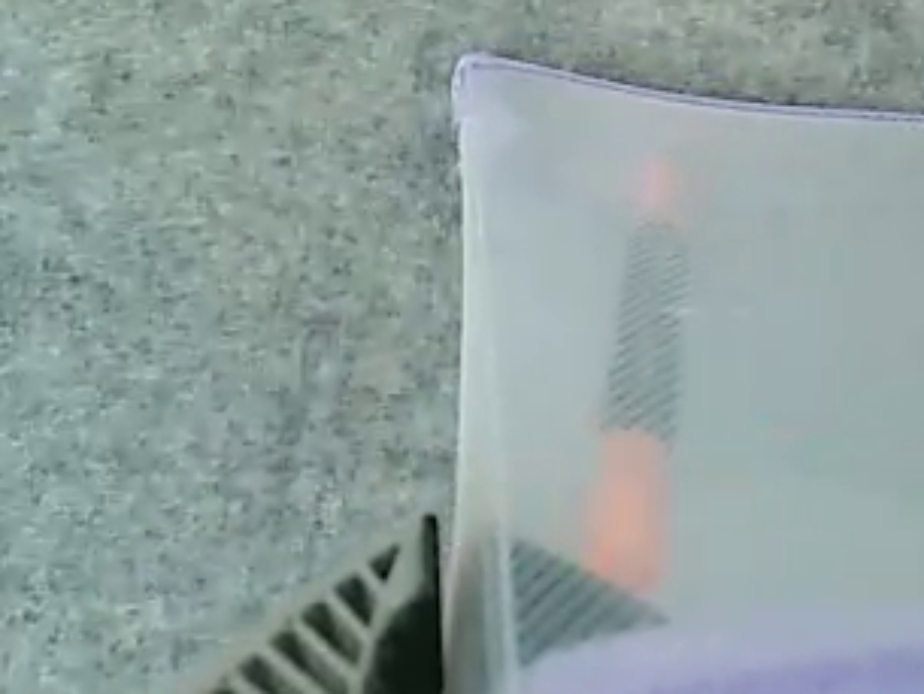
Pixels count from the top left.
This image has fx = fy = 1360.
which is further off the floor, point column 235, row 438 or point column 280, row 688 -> Point column 280, row 688
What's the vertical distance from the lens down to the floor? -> 10.7 inches
